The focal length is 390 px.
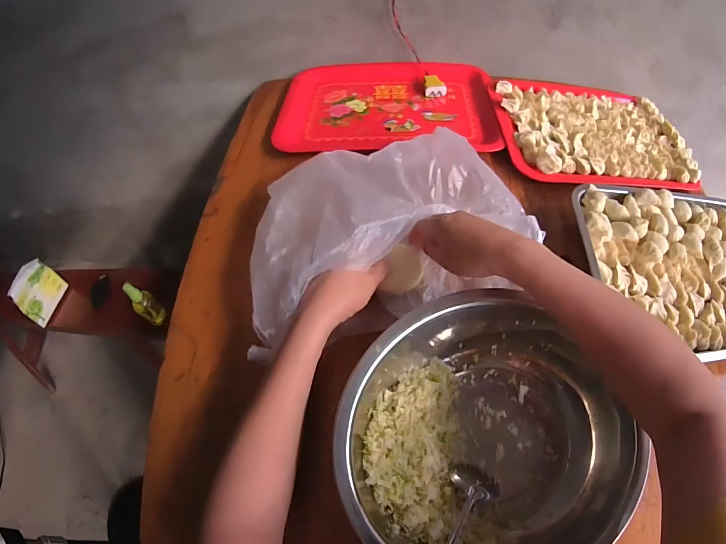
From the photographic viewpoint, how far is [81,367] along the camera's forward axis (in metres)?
1.085

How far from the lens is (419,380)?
37.0 cm

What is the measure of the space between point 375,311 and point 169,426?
0.908ft

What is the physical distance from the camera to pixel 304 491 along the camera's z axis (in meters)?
0.384

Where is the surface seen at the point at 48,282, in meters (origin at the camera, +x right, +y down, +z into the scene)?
(-0.743, 0.024, 0.703)

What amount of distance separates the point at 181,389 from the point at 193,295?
12.5cm

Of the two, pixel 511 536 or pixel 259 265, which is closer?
pixel 511 536

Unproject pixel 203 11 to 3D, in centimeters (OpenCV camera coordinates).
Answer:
(-32.7, -51.4, 60.5)

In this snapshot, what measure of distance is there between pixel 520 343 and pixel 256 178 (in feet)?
1.429

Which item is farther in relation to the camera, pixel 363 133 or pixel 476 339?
pixel 363 133

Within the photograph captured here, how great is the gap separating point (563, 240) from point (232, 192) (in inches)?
18.97

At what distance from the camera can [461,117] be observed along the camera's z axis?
2.012ft

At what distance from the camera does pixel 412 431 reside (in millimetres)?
338

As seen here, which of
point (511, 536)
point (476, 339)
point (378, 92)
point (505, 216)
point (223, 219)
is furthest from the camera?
point (378, 92)

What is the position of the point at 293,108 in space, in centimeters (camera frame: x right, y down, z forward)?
(-12.5, -28.5, 64.0)

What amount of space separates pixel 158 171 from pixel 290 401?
3.071 feet

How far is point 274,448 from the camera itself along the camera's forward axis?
0.309m

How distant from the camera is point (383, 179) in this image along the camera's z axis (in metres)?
0.449

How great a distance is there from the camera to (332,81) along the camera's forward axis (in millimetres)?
699

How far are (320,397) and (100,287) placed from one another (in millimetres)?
661

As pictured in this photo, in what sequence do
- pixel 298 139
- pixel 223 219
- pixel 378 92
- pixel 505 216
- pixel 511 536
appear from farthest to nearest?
1. pixel 378 92
2. pixel 298 139
3. pixel 223 219
4. pixel 505 216
5. pixel 511 536

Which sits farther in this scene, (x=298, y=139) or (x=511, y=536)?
(x=298, y=139)

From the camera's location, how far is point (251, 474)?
0.291 m
